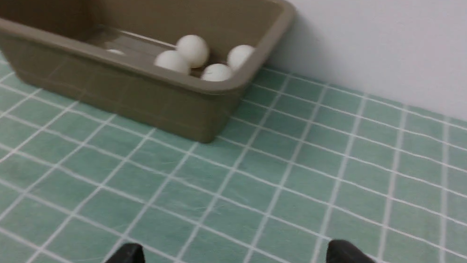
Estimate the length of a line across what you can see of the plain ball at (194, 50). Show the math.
True span: about 4.0 cm
Endpoints: (183, 37), (205, 62)
Apparent span = sqrt((205 - 183)^2 + (62 - 37)^2) = 33 px
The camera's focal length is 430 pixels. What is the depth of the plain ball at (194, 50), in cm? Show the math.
Depth = focal length * true span / apparent span = 430 * 4.0 / 33 = 52.1 cm
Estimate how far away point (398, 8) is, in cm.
47.2
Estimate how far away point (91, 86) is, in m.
0.436
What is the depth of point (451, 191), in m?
0.423
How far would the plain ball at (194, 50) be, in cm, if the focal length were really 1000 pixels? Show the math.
Depth = focal length * true span / apparent span = 1000 * 4.0 / 33 = 121.2 cm
